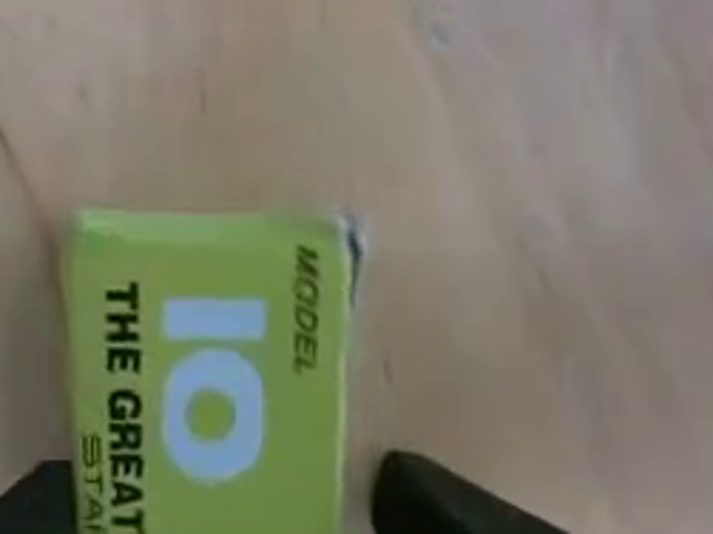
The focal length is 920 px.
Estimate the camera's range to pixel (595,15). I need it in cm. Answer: 10.1 centimeters
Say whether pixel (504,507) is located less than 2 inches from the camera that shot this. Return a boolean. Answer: false
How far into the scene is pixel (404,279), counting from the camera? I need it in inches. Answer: 4.1 inches
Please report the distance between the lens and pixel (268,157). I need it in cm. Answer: 9.9 centimeters
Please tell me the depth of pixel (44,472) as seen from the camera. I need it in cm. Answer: 9.3 centimeters
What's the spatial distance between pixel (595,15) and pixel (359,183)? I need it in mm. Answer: 28 millimeters
